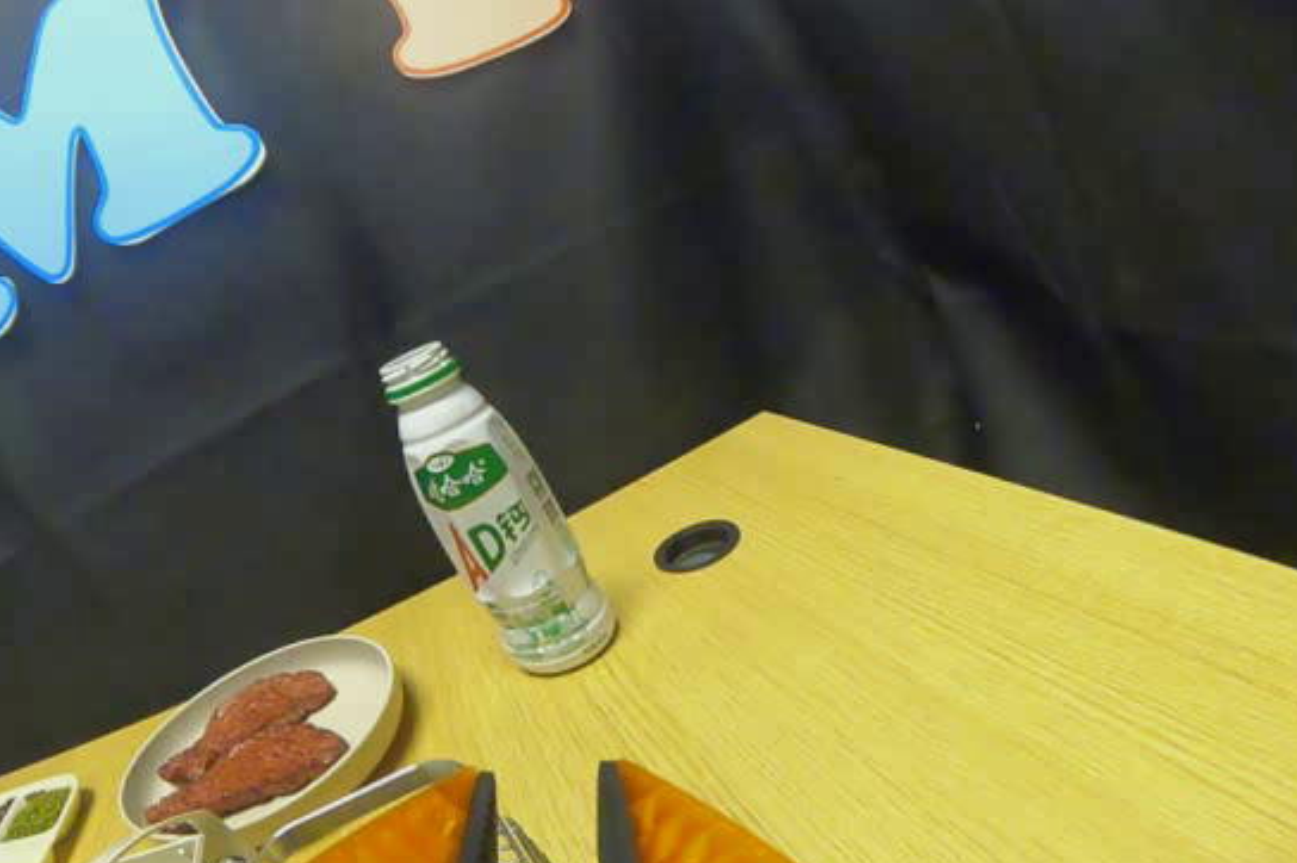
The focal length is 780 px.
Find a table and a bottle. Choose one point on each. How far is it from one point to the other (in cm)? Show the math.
Table: pixel (1102, 771), depth ≈ 17.8 cm
Bottle: pixel (499, 513), depth ≈ 34.7 cm
Offset in the image plane ≈ 21.0 cm
Depth offset = 34.7 - 17.8 = 16.9 cm
Distance = √(offset in the image plane² + depth offset²) = √(21.0² + 16.9²) = 27.0 cm
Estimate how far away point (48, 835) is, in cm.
37.1
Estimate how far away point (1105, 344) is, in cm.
49.8
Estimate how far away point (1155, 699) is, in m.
0.190
